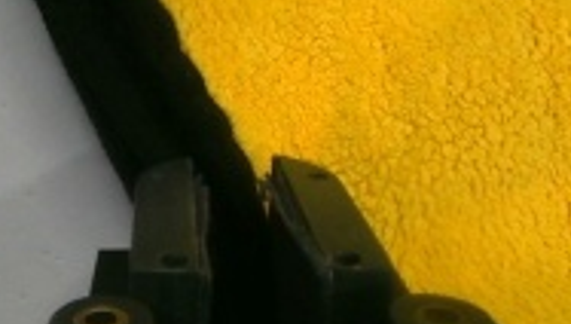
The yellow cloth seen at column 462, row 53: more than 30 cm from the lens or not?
no
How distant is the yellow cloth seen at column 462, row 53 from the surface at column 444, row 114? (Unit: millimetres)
Close to 19 mm.
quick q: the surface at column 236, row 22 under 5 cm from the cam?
no
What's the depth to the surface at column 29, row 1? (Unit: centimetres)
Maybe 11.7 cm.
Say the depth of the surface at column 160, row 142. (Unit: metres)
Around 0.105 m.
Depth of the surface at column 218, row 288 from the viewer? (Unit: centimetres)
Roughly 9.5 cm from the viewpoint.
